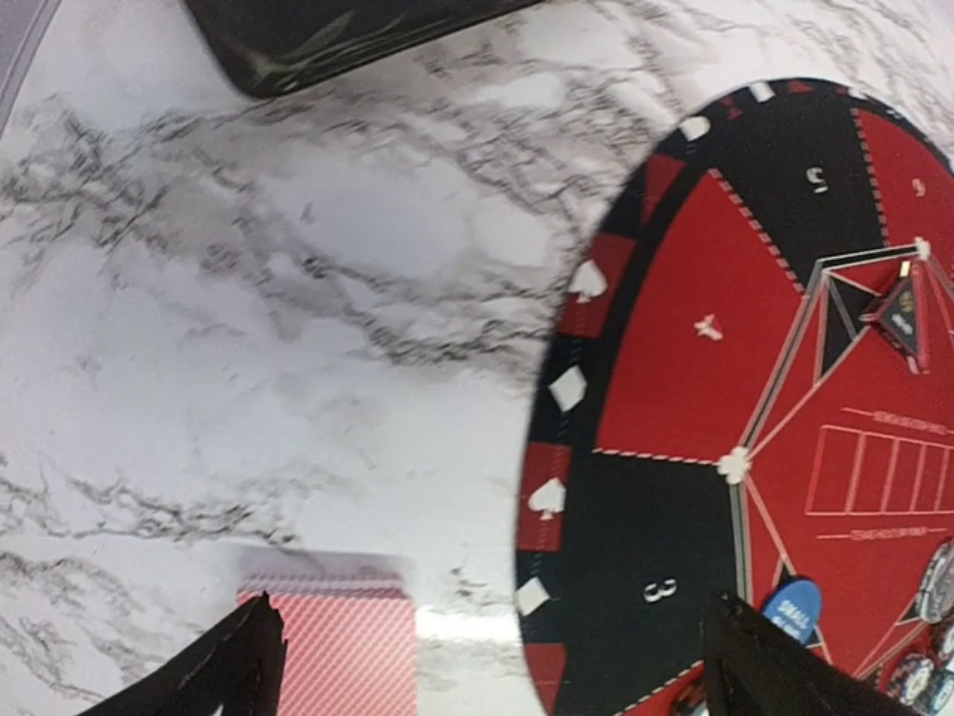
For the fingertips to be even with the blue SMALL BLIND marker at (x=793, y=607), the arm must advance 7.6 cm.
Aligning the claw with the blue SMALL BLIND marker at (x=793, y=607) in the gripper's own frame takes 15.9 cm right and 11.3 cm down.
